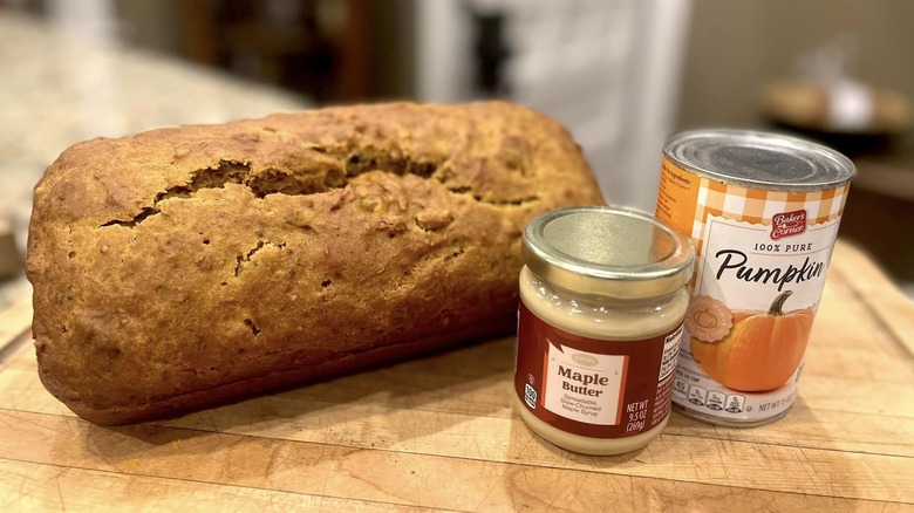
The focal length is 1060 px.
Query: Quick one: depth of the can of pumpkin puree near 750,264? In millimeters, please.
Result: 404 millimeters
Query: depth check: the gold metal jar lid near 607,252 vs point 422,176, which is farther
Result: point 422,176
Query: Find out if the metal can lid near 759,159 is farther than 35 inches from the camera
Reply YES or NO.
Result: NO
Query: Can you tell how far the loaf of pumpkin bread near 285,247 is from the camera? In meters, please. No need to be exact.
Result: 0.41 meters
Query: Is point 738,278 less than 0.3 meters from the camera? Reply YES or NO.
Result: NO
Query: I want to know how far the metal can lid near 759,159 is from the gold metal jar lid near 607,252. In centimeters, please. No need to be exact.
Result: 8 centimeters
